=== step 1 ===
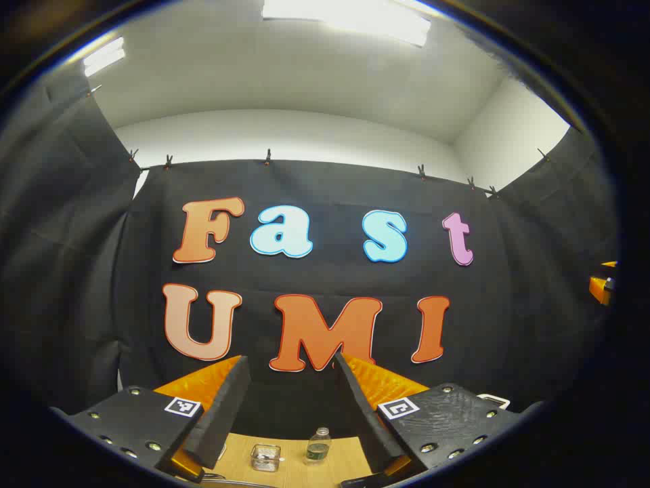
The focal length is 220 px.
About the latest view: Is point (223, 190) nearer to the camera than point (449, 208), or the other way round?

Point (223, 190).

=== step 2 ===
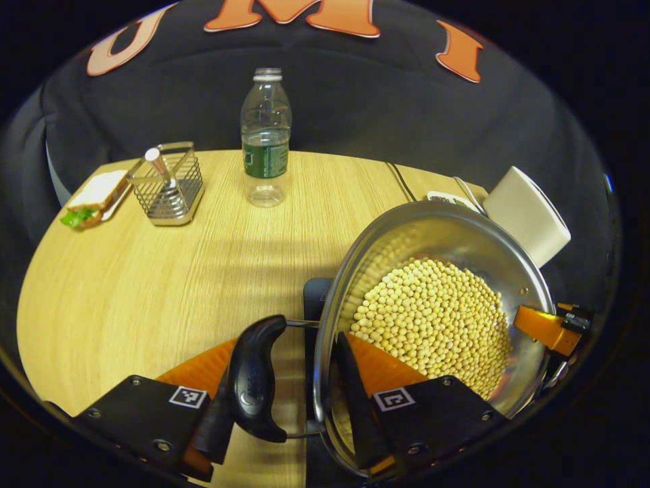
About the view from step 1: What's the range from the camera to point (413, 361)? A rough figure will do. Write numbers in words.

Sixty-one centimetres.

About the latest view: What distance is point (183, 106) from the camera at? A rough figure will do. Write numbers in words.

Thirty-one centimetres.

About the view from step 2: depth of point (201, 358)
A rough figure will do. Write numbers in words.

Nine centimetres.

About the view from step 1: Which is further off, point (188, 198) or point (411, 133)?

Point (411, 133).

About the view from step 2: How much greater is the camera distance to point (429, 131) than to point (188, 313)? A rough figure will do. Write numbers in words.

Twenty-six centimetres.

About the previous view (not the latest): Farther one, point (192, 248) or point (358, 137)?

Point (358, 137).

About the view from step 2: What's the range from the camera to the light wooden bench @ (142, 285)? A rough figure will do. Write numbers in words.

Eighteen centimetres.

